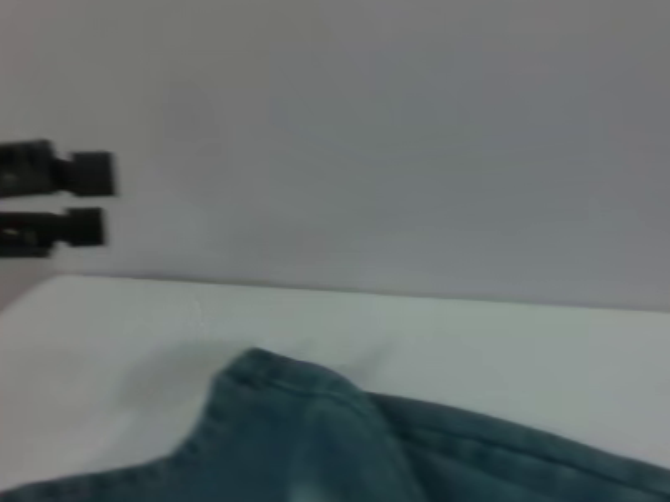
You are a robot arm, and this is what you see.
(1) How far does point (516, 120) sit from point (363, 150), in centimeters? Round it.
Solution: 10
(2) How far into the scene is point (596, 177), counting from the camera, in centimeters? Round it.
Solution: 41
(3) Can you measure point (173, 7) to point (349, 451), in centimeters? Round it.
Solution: 24
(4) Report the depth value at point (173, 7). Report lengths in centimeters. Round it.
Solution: 51
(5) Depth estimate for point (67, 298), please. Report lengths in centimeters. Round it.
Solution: 79
